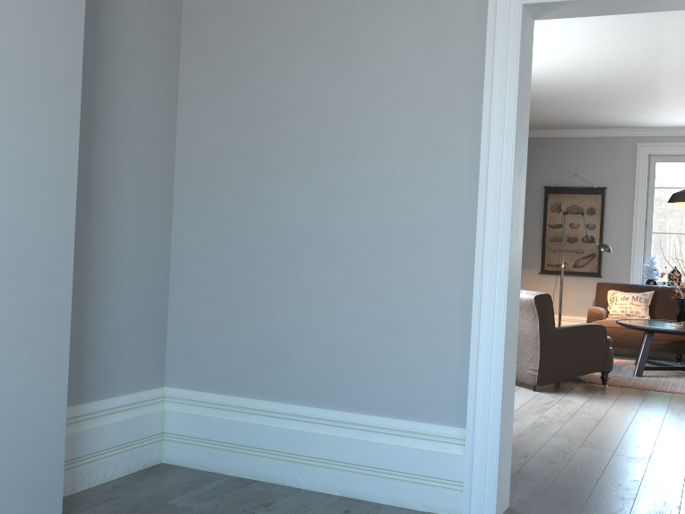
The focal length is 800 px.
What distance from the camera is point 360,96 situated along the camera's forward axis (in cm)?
345

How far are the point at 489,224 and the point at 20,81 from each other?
70.3 inches

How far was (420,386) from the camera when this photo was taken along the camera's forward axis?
10.9 ft

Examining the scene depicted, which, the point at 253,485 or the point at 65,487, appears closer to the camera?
the point at 65,487

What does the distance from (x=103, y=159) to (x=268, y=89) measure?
2.61ft

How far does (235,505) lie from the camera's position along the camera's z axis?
10.6 ft

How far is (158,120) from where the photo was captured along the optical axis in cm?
375

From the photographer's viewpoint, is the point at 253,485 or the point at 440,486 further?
the point at 253,485

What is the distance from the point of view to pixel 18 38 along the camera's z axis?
8.75 feet

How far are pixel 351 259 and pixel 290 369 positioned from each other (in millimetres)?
578

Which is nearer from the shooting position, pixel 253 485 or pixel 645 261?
pixel 253 485

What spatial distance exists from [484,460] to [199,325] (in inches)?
58.4

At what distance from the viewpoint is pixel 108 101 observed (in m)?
3.45

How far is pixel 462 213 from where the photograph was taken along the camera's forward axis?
325 cm

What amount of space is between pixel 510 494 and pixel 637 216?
7.02 metres

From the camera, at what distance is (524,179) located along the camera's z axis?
131 inches

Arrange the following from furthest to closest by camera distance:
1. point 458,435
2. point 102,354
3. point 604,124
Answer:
point 604,124
point 102,354
point 458,435

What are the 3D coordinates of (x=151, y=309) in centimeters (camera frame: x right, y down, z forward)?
(-90, 25, 377)

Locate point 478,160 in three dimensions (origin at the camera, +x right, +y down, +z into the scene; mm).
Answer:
(553, -394, 3218)

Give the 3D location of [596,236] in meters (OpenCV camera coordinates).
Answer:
(3.21, -0.26, 9.91)

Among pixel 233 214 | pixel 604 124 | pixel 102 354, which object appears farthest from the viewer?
pixel 604 124

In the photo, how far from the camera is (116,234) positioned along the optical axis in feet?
11.6

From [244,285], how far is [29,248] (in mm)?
1139
